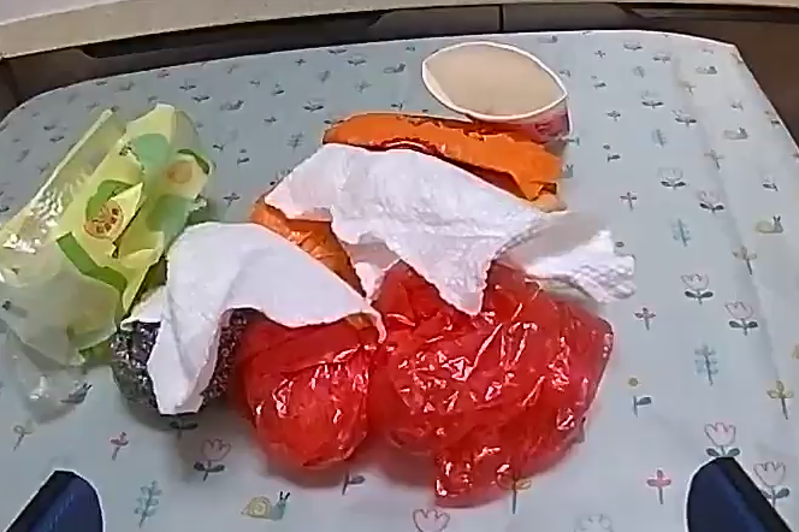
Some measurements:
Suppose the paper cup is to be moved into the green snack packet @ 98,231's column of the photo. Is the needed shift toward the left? yes
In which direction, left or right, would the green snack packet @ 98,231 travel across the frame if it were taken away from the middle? left
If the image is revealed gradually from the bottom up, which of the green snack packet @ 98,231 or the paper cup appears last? the paper cup
